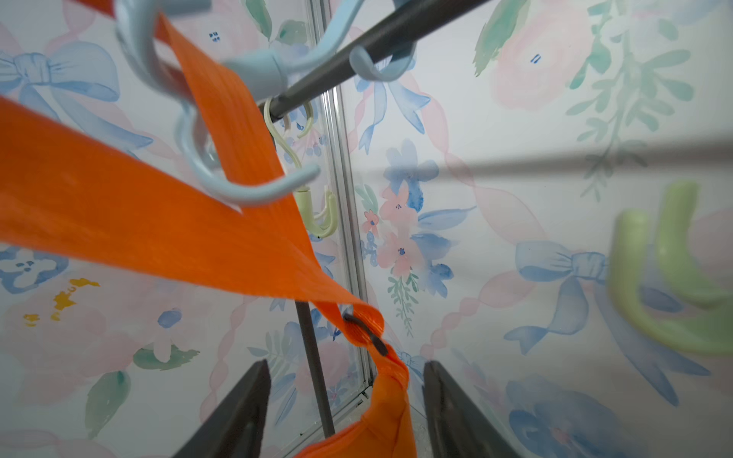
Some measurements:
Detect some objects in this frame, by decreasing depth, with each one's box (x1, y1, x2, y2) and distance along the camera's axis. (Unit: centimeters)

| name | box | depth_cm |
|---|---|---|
| dark metal rod | [295, 301, 335, 438] | 33.5 |
| dark metal rod | [270, 0, 489, 121] | 12.5 |

